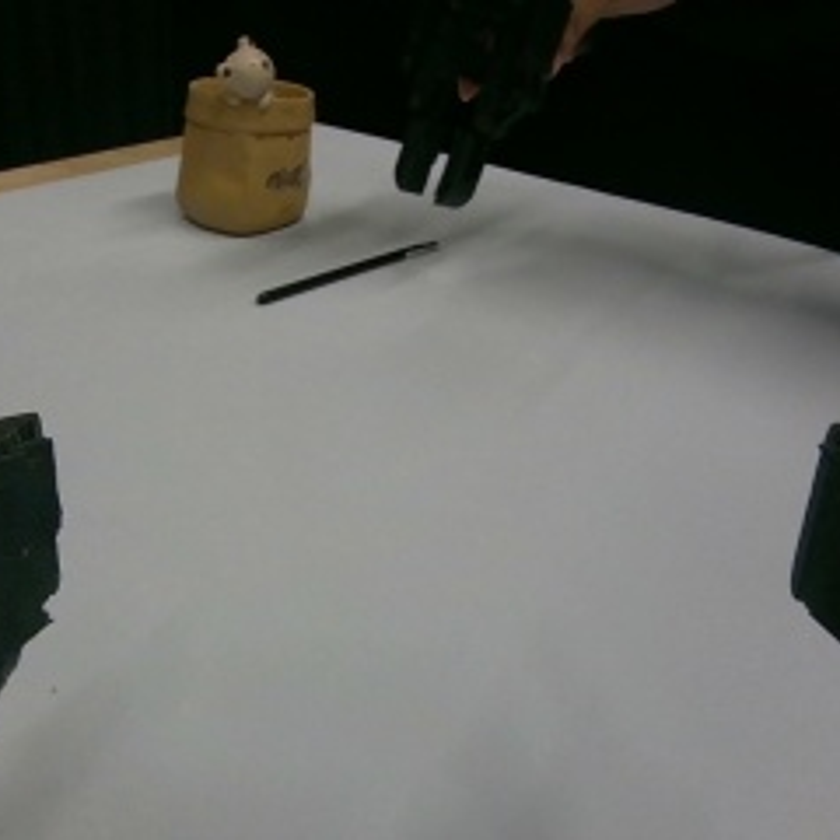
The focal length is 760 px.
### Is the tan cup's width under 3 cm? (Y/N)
N

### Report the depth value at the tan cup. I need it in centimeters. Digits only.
43

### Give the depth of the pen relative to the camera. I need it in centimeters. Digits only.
46

